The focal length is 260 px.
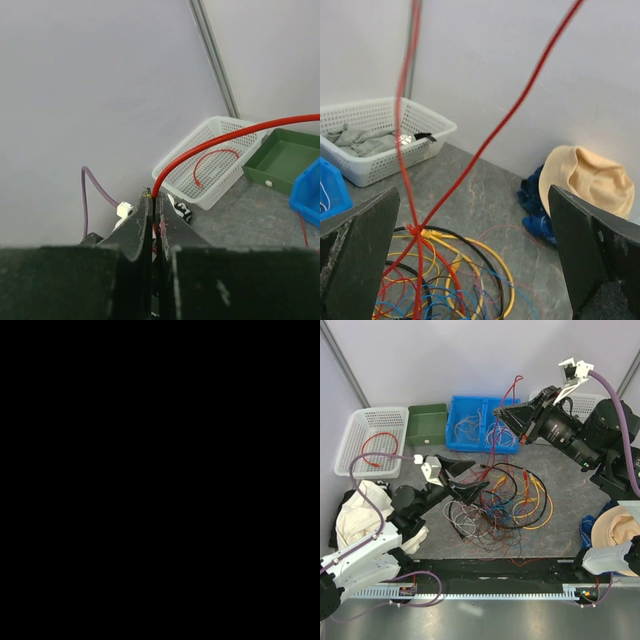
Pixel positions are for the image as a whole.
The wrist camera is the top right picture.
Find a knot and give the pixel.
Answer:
(414, 230)

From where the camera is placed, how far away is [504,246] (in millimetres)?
548

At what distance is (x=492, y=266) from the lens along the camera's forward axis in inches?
19.09

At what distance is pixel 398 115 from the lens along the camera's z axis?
2.603 ft

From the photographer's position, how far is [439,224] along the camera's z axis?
0.558 metres

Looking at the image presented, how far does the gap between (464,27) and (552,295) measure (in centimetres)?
72.9

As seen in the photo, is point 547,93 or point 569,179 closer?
point 569,179

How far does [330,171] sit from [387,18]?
0.515m

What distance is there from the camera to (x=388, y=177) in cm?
64.7

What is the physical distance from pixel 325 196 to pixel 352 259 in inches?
18.51

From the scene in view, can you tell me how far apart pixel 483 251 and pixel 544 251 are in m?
0.141

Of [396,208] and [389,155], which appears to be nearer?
[396,208]

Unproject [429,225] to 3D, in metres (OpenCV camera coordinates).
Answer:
(-0.107, 0.137, 0.549)

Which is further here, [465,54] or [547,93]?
[465,54]

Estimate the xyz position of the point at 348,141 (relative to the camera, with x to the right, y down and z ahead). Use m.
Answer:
(-0.319, -0.046, 0.624)

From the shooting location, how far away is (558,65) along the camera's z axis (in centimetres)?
69.7

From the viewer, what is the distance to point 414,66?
2.913 feet

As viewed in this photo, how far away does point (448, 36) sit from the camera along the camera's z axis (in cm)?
80.2
